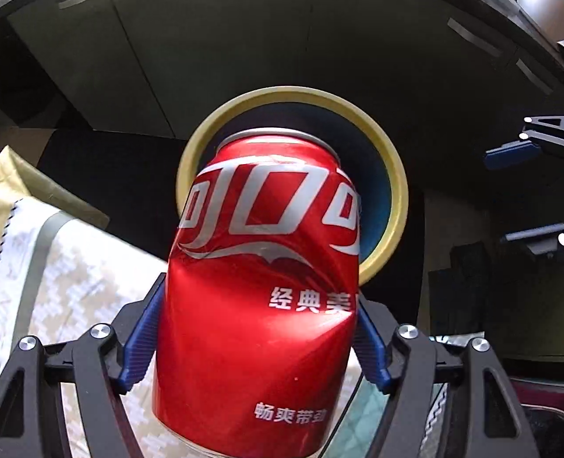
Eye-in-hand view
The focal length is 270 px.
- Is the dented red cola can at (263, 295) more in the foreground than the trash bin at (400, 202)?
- yes
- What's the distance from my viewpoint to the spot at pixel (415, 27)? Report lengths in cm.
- approx. 32.9 centimeters
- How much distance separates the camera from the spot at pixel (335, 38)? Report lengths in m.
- approx. 0.400 meters
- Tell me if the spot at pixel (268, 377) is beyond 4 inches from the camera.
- no
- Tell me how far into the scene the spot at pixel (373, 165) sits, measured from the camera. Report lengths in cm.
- approx. 29.3 centimeters
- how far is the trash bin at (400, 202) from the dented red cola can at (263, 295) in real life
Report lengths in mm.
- approx. 219 millimeters
